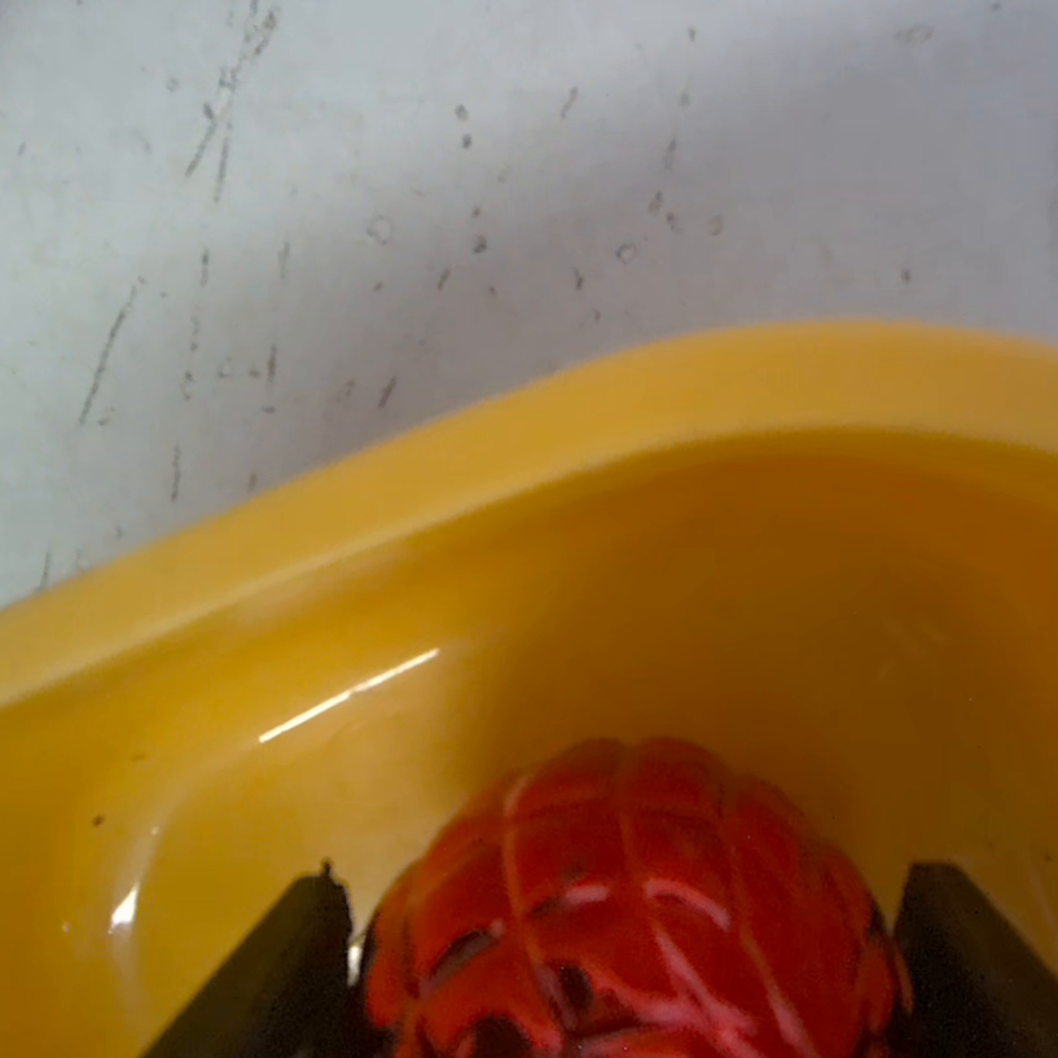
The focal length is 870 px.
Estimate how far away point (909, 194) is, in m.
0.11
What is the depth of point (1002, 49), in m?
0.11
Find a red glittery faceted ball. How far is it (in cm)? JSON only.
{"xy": [636, 1036], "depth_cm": 6.9}
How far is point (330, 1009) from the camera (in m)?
0.09
